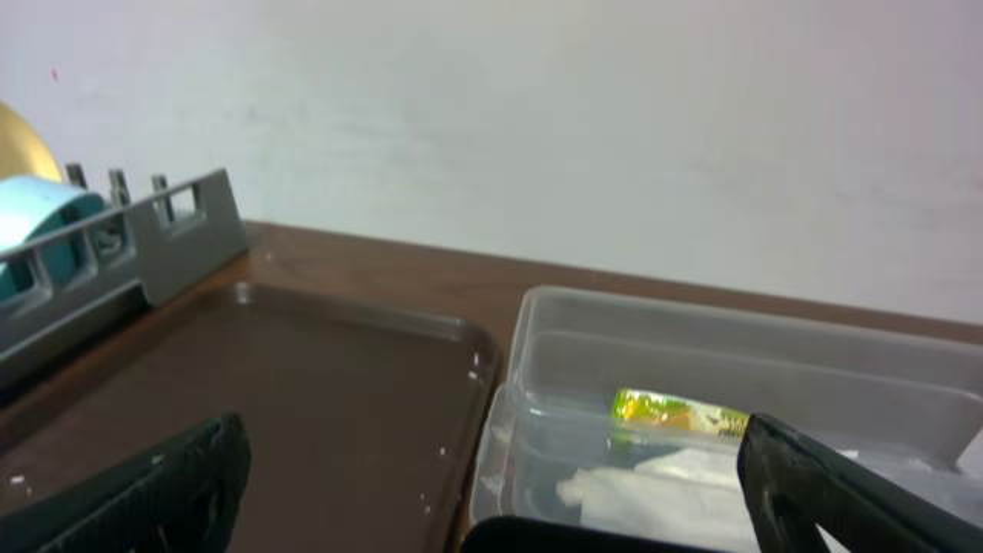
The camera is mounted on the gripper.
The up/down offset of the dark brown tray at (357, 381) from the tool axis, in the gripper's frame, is 6.8 inches down.
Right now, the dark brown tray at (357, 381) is 12.8 inches from the gripper tips.
